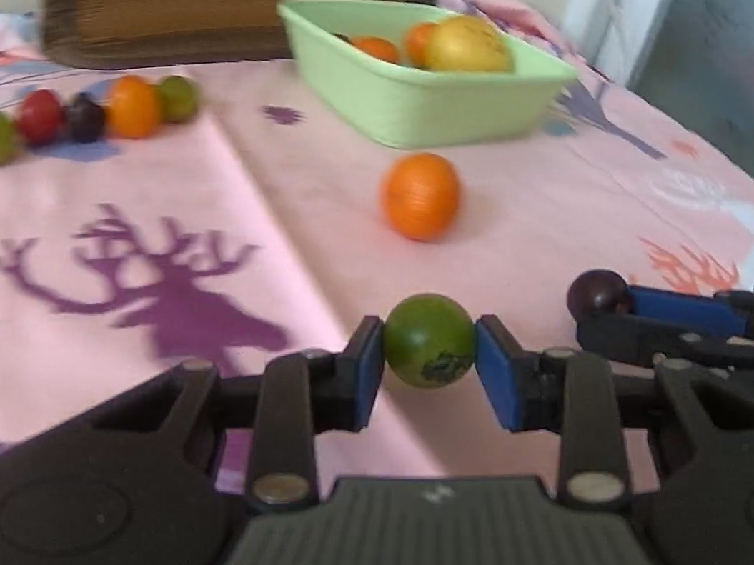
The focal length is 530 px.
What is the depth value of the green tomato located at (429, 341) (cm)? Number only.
14.1
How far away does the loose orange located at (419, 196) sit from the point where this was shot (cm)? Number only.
22.5
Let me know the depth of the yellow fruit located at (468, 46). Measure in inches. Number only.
14.5
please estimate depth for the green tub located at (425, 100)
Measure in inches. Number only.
11.3
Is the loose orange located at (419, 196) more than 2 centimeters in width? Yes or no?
Yes
